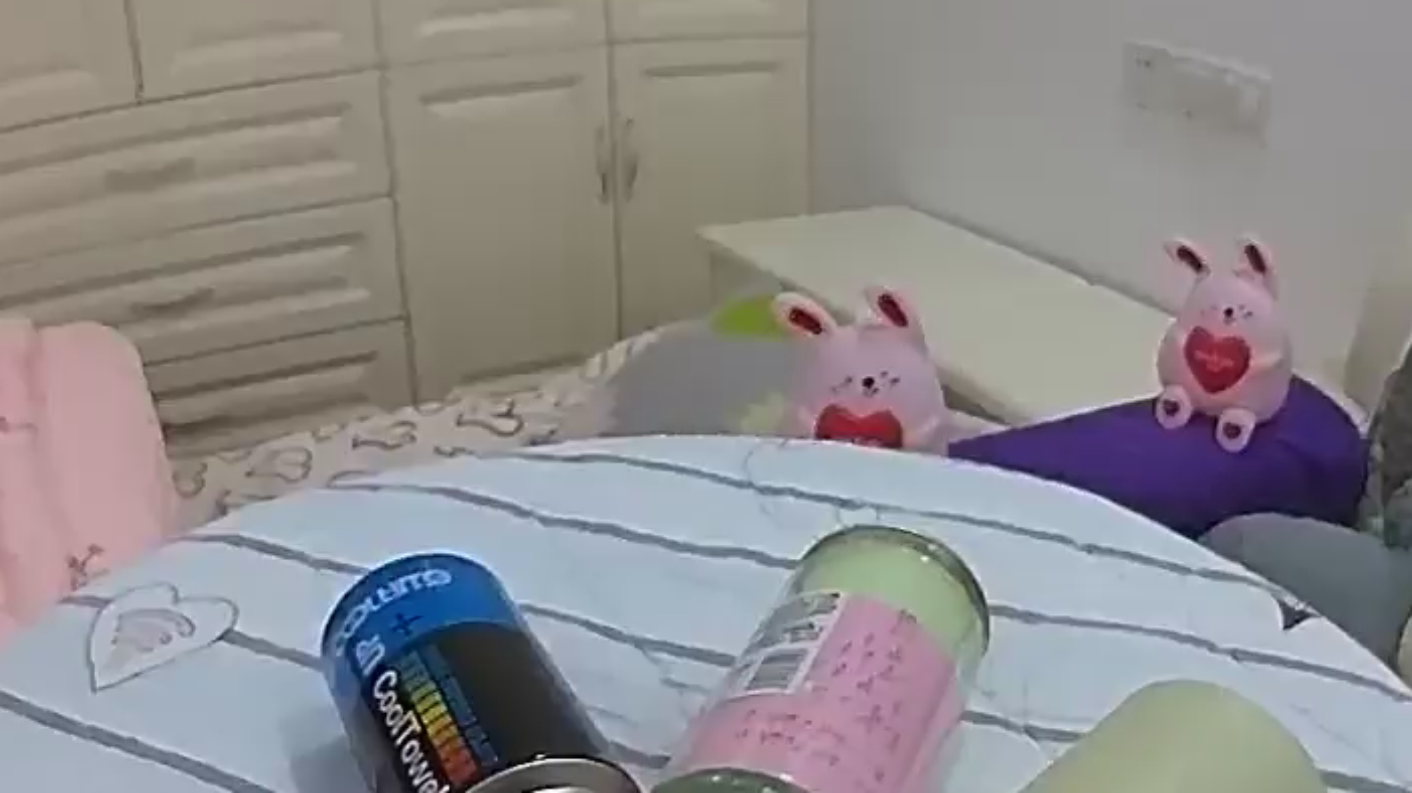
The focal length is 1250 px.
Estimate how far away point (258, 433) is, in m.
2.116
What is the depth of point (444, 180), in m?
2.053
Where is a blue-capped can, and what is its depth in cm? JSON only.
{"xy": [498, 791], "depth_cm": 29.8}
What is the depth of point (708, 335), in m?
1.518
